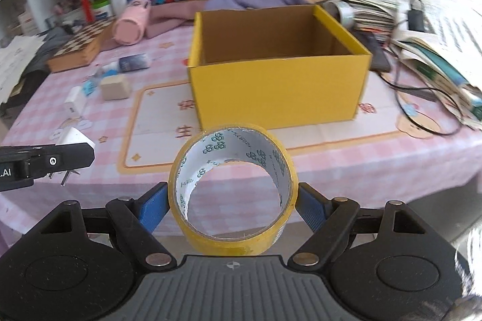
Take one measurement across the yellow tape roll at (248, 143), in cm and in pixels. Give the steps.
Real span ≈ 6.9 cm
Opposite edges: (168, 190), (297, 190)
Span in the image = 297 − 168 = 129 px
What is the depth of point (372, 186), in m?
0.349
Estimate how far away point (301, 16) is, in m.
0.454
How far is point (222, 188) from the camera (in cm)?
32.5
